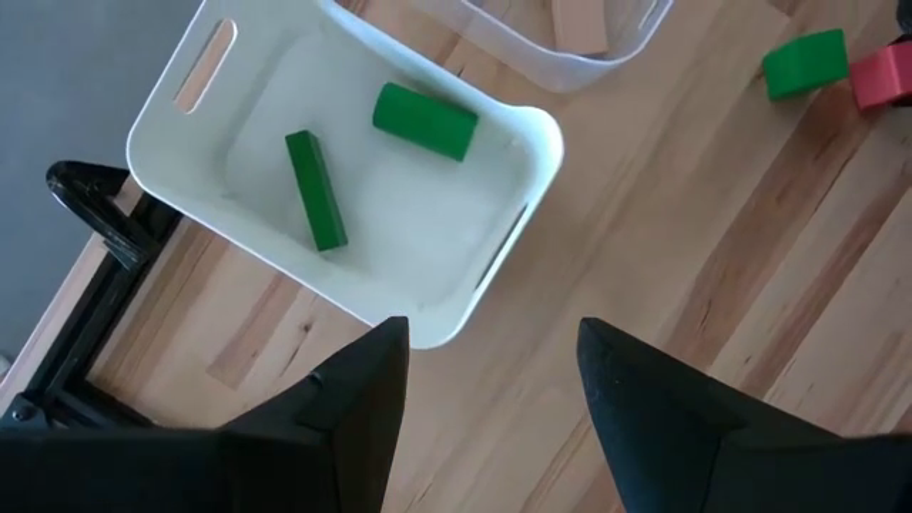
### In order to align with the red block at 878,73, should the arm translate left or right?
right

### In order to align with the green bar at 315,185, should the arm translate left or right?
left

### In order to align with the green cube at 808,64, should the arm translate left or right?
right

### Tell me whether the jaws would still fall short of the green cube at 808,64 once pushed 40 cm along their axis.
no

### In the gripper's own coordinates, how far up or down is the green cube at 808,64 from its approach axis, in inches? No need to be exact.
3 in up

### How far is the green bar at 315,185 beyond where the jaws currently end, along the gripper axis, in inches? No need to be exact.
7 in

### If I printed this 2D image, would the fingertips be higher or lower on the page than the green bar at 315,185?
lower

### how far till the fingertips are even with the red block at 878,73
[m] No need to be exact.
0.22 m

